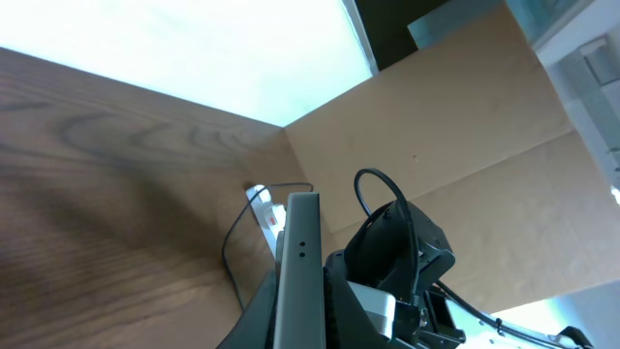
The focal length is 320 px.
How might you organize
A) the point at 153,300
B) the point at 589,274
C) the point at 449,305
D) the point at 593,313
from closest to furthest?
the point at 449,305 < the point at 153,300 < the point at 589,274 < the point at 593,313

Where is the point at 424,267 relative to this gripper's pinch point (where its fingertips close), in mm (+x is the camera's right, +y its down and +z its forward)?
(95, 43, 168)

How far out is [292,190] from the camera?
0.975 m

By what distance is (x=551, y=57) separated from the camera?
2594 mm

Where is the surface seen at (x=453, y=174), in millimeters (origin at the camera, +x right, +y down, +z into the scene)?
(432, -4, 959)

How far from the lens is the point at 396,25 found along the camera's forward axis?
954 mm

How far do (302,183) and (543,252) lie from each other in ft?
2.442

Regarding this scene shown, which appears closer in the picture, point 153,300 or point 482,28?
point 153,300

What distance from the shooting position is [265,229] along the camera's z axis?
2.296ft

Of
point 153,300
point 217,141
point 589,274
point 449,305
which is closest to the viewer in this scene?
point 449,305

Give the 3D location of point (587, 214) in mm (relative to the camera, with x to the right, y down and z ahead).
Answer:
(746, 107, 844)

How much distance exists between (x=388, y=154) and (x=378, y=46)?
0.341m

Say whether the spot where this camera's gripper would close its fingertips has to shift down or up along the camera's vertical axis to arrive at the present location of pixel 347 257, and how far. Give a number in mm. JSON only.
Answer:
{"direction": "down", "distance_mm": 41}

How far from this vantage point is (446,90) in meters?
0.963

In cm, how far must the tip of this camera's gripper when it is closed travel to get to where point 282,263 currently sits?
1.8

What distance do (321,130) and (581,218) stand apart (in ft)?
2.631

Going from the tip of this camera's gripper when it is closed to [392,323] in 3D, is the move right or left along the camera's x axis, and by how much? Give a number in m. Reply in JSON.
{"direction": "right", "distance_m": 0.043}

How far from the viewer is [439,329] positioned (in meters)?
0.293

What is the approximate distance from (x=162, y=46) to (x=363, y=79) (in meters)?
0.713

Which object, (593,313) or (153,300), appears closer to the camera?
(153,300)

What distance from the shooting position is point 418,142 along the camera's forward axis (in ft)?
3.267

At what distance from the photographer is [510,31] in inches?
35.27

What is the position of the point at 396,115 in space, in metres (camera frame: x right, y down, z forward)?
(0.273, -0.193, 1.020)

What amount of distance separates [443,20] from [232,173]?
80.5 centimetres

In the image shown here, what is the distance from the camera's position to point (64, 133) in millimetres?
372

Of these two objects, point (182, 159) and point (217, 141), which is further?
point (217, 141)

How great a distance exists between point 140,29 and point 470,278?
1.020 m
